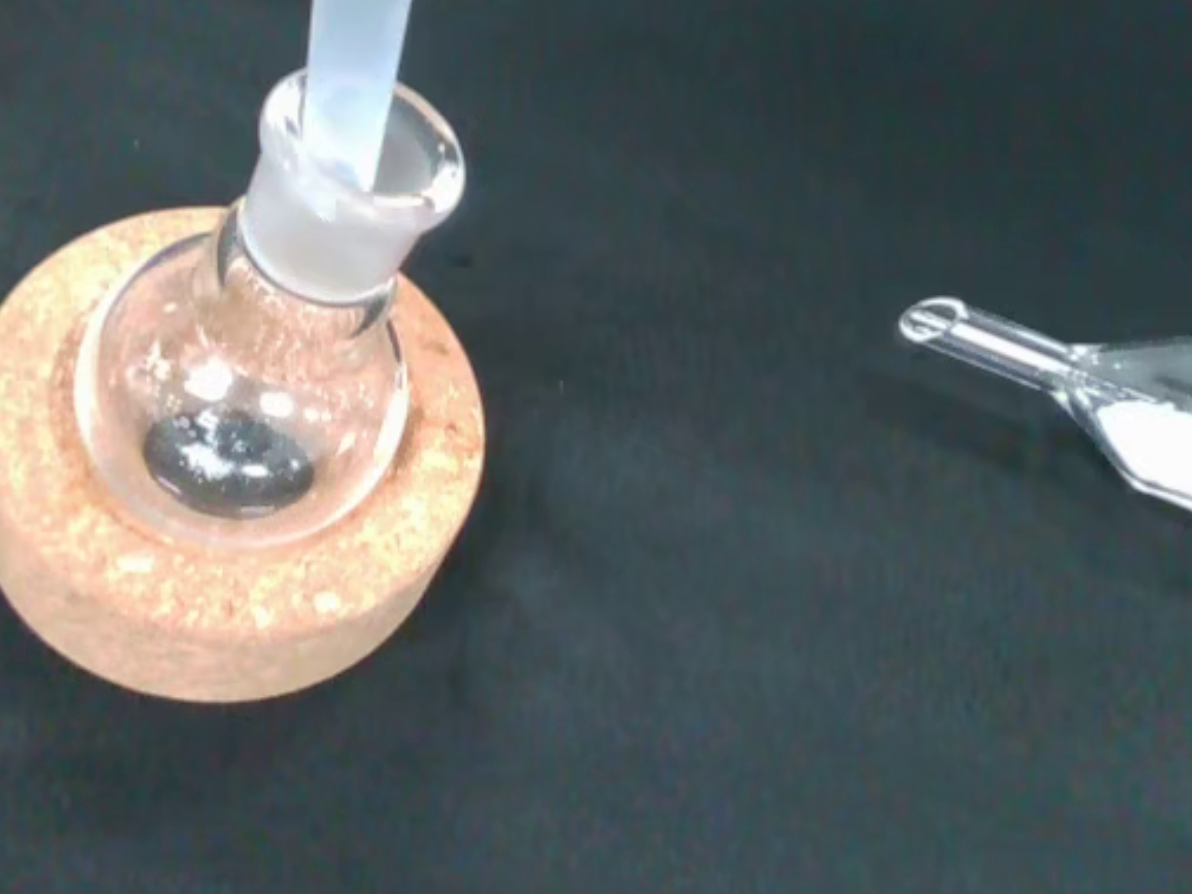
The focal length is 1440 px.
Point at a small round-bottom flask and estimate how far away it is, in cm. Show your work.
Position in the image: (240, 370)
Opposite edges: (131, 275), (395, 341)
Apparent size = √((395 − 131)² + (341 − 275)²) = 272 px
True size ≈ 4.1 cm
Depth = focal length × true size ÷ apparent size = 1440 × 4.1 ÷ 272 = 21.7 cm
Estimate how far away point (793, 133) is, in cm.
34.9
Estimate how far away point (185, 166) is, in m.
0.286
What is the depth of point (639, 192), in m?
0.322
